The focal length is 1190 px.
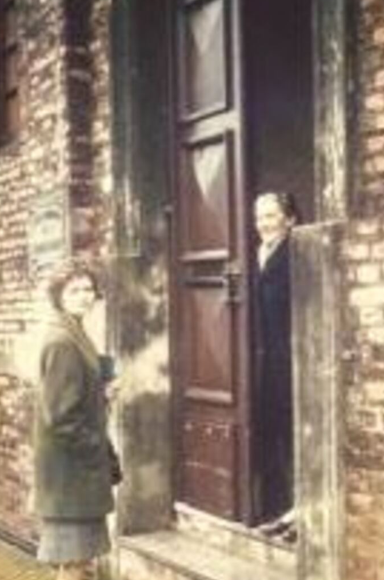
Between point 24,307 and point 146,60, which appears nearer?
point 146,60

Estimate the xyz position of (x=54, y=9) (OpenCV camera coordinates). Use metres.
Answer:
(-0.79, -1.62, 6.90)

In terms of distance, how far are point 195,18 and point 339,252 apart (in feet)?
7.75

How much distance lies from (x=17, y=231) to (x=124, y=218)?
58.5 inches

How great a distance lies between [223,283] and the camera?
20.2 ft

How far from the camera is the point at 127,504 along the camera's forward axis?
6.44m

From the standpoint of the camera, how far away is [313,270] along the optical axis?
4.63 metres

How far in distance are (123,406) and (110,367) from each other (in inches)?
42.8

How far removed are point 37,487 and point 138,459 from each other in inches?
54.4

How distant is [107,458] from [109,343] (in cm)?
135

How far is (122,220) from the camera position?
6.47 metres

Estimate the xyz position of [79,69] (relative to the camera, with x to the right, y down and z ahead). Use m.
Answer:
(-0.64, -1.25, 6.76)

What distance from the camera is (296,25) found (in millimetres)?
6058

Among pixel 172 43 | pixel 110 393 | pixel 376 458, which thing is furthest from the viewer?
pixel 172 43

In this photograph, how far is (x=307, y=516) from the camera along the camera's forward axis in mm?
4759

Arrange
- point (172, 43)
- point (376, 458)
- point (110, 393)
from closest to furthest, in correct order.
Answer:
1. point (376, 458)
2. point (110, 393)
3. point (172, 43)

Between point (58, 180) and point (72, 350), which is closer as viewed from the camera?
point (72, 350)

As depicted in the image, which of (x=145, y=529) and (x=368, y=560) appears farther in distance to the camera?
(x=145, y=529)

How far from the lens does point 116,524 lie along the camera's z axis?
6459 mm

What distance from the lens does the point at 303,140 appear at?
19.9 ft

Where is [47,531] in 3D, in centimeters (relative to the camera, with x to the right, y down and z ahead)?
(-62, 104, 511)

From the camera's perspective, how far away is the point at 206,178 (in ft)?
20.8

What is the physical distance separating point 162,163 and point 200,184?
1.01ft
